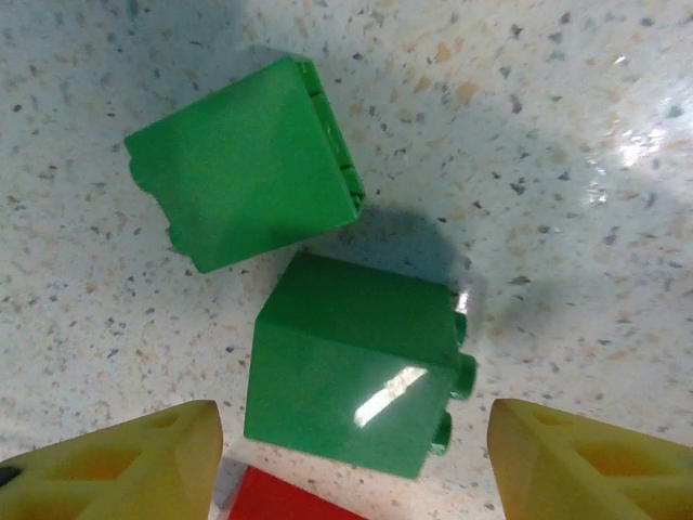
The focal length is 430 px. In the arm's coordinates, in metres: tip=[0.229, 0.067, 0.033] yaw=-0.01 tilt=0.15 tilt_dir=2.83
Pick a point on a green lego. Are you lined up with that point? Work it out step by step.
Green lego: pixel (249, 172)
Going straight down, the gripper lands at: (354, 421)
Offset right in the image ≈ -0.021 m
Offset up in the image ≈ 0.053 m
Image right, in the arm's axes = (cos(yaw), sin(yaw)) = (cos(-0.01), sin(-0.01)) = (1.000, -0.010)
Image up, in the arm's axes = (-sin(yaw), cos(yaw)) = (0.010, 1.000)
Move = offset right × image right + offset up × image up = -0.021 × (1.000, -0.010) + 0.053 × (0.010, 1.000) = (-0.020, 0.053) m
New position = tip + move = (0.229, 0.067) + (-0.020, 0.053) = (0.209, 0.120) m
Distance to move = √((-0.020)² + 0.053²) = 0.057 m
Lined up (within 0.02 m)? 0.057 ≥ 0.02, so no
